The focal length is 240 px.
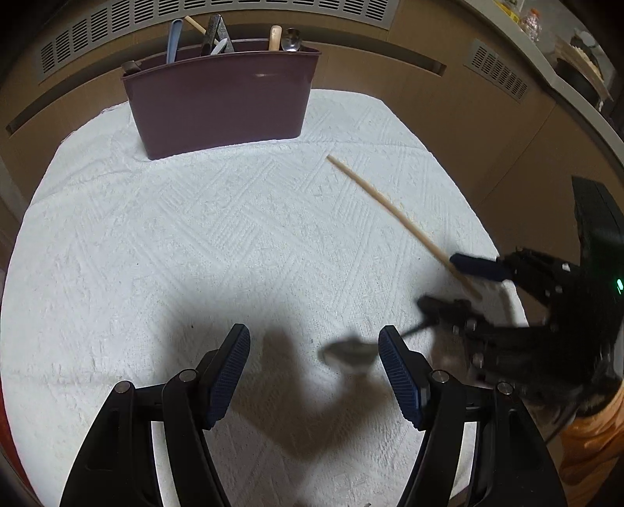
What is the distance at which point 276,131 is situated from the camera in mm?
229

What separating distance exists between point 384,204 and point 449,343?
5.43 inches

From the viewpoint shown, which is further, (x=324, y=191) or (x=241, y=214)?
(x=324, y=191)

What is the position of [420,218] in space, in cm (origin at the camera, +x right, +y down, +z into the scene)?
(10.6, -4.4, 21.7)

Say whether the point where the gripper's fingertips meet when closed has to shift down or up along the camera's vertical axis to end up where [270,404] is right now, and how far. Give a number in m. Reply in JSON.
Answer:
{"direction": "down", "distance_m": 0.048}

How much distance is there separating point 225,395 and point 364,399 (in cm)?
9.3

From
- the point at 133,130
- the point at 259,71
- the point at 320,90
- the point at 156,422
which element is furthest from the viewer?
the point at 320,90

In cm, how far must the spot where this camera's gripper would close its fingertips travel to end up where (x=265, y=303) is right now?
3.9

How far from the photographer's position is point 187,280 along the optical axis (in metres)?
0.150

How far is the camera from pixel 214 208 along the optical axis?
182 millimetres

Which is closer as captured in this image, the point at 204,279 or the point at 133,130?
the point at 204,279

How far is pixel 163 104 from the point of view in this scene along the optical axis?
0.150 meters

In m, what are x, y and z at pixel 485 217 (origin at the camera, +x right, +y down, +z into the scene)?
(0.623, -0.165, 0.692)

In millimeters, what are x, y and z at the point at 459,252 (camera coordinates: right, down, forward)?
(145, -11, 207)

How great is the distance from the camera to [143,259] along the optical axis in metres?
0.149

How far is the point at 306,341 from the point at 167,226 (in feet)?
0.458

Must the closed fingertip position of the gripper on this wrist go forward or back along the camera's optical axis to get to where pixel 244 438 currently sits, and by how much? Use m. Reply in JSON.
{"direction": "back", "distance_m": 0.021}

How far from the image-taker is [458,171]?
60.6cm

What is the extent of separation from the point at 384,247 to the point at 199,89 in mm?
215

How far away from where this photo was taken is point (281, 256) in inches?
6.77

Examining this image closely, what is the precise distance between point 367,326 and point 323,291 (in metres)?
0.039

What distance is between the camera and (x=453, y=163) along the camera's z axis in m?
0.572

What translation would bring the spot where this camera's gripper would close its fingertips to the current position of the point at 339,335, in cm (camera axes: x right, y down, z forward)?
(1.7, 1.2, 2.1)

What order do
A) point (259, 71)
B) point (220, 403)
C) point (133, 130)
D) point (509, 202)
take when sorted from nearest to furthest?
point (220, 403), point (259, 71), point (133, 130), point (509, 202)

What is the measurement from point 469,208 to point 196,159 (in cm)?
31.6

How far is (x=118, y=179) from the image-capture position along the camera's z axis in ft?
0.586

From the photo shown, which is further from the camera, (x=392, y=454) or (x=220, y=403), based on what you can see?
(x=392, y=454)
